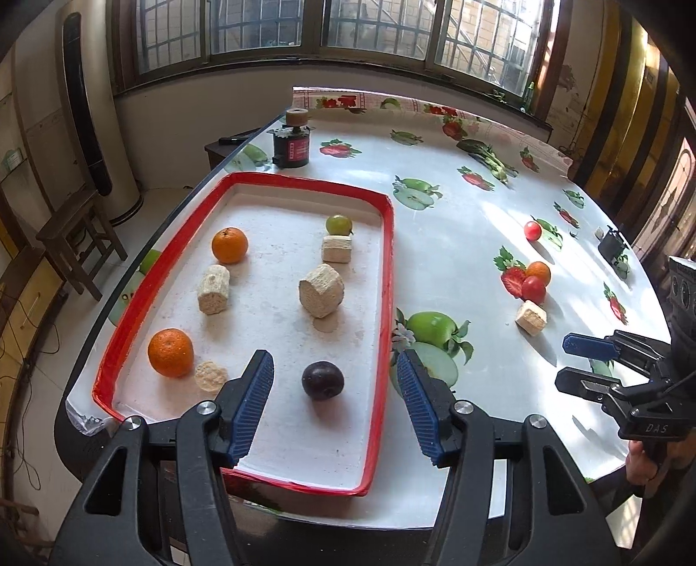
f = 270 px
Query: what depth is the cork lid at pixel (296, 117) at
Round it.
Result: 33 cm
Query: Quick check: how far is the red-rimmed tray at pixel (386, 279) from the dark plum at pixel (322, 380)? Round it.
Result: 11 cm
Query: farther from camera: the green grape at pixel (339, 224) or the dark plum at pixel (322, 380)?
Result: The green grape
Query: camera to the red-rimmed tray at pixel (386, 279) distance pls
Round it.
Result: 23 cm
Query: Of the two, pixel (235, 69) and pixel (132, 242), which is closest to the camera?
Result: Pixel (235, 69)
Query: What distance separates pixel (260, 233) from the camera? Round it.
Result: 28 cm
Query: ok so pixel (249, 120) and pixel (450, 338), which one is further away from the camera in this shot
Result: Pixel (249, 120)
